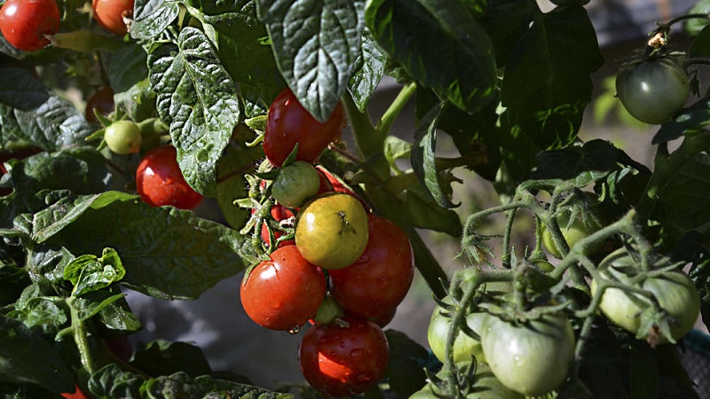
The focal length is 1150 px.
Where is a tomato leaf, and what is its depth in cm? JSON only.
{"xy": [158, 246], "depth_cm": 54.9}
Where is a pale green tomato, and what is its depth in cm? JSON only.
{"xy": [295, 184], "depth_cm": 47.6}
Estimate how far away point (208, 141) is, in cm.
49.5
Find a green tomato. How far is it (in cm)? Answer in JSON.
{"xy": [663, 292], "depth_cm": 40.6}
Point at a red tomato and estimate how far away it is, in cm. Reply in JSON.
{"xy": [376, 272], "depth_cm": 50.8}
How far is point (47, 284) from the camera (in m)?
0.527
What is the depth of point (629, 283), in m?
0.409
